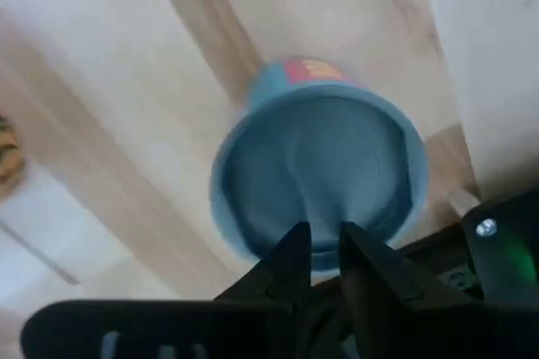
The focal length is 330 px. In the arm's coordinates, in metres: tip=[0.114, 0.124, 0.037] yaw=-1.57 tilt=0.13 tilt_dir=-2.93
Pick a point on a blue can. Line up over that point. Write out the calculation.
Blue can: pixel (315, 164)
Spot straight below the gripper: (326, 232)
Gap right in the picture ≈ -0.003 m
Gap up in the picture ≈ 0.024 m
Picture right, in the arm's axes = (cos(yaw), sin(yaw)) = (cos(-1.57), sin(-1.57)) = (0.001, -1.000)
Picture up, in the arm's axes = (-sin(yaw), cos(yaw)) = (1.000, 0.001)
Move = gap right × picture right + gap up × picture up = -0.003 × (0.001, -1.000) + 0.024 × (1.000, 0.001) = (0.024, 0.003) m
Target = tip + move = (0.114, 0.124) + (0.024, 0.003) = (0.138, 0.127) m
Distance to move = √(0.024² + 0.003²) = 0.024 m
Already lined up (within 0.02 m)? 0.024 ≥ 0.02, so no
